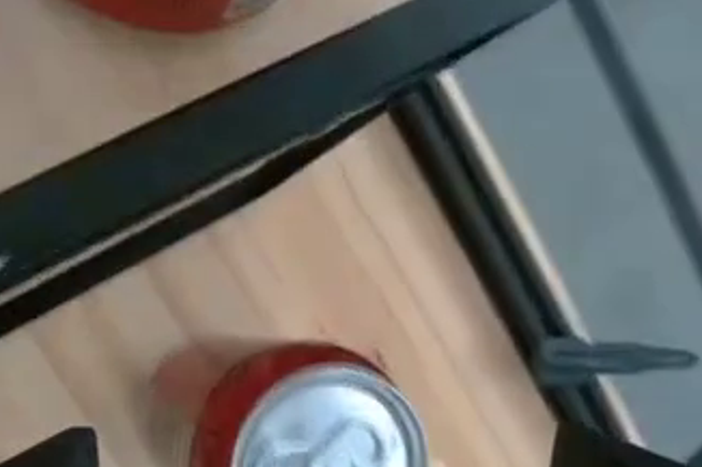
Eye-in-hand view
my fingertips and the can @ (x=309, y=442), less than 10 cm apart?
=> yes
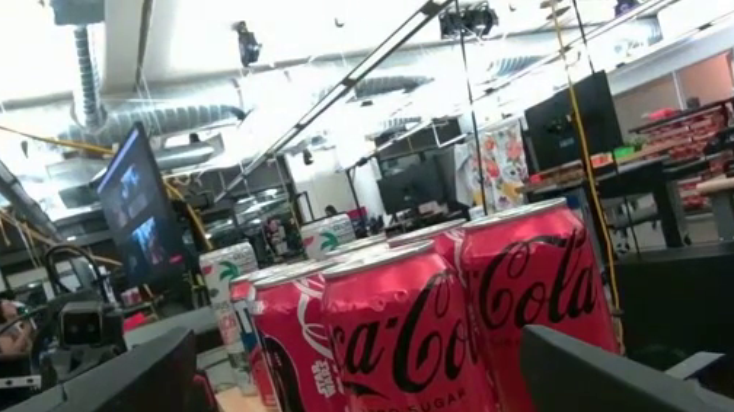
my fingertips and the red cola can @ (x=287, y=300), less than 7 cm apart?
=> no
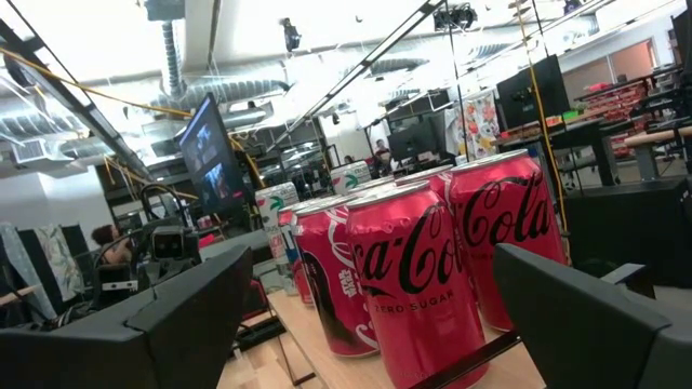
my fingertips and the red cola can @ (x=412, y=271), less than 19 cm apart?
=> yes
